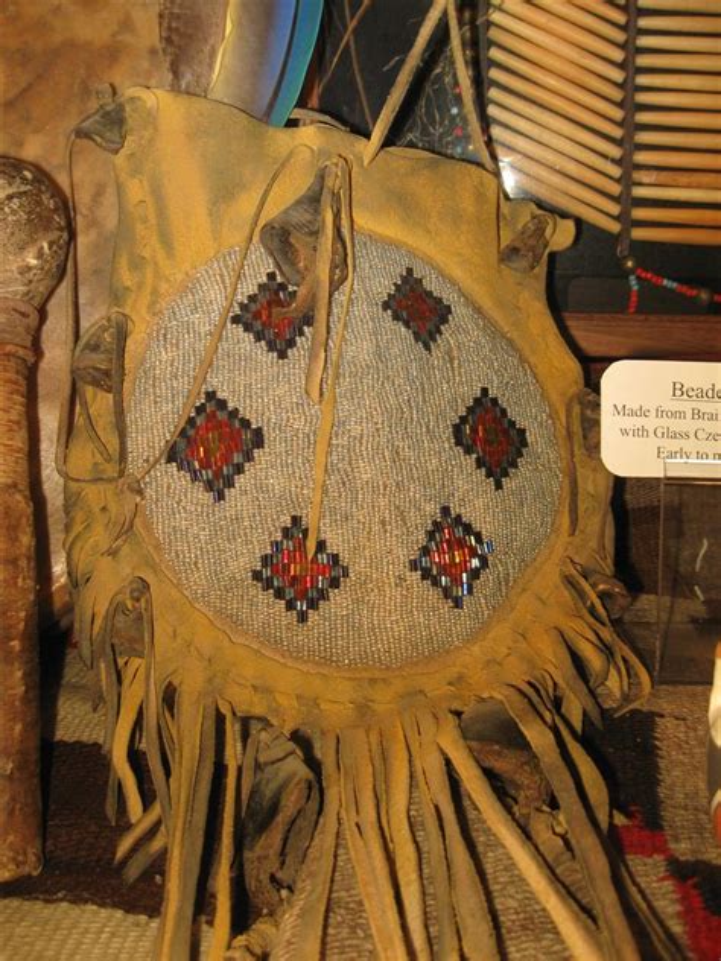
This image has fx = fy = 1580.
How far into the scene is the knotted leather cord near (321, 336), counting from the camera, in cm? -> 66.3 cm
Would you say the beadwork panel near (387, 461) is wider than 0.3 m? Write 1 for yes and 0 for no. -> 0
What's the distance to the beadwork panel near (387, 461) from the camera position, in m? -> 0.687 m
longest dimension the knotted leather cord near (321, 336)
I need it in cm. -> 16.8 cm
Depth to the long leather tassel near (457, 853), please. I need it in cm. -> 64.0 cm
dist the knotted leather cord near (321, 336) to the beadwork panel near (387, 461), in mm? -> 64 mm
